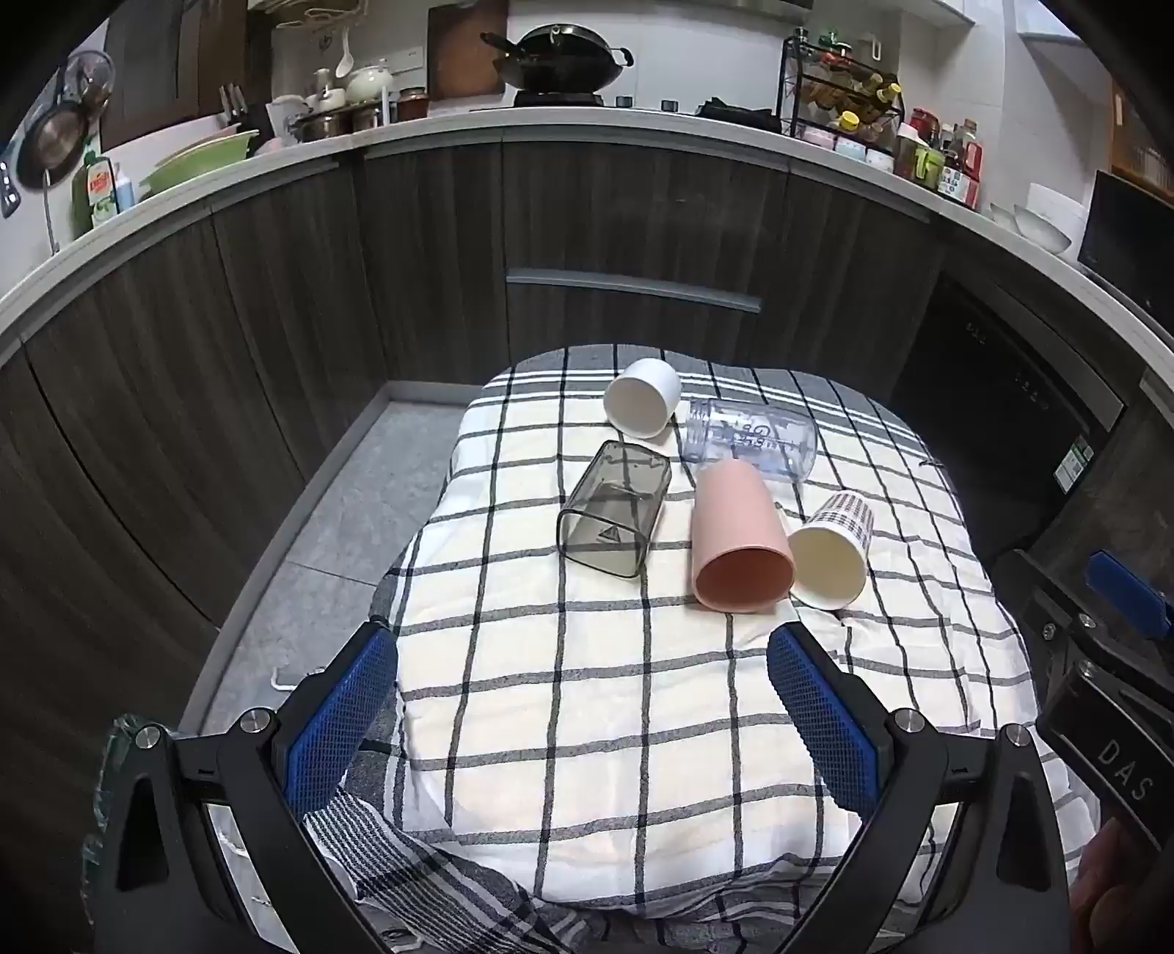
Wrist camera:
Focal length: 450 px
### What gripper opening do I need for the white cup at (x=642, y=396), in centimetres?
6.6 centimetres

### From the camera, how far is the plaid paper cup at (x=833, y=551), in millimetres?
292 millimetres

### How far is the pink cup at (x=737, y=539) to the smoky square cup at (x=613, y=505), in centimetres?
8.9 centimetres

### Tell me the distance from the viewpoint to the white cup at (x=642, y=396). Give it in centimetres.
41.8 centimetres

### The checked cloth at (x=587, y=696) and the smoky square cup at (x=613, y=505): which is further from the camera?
the smoky square cup

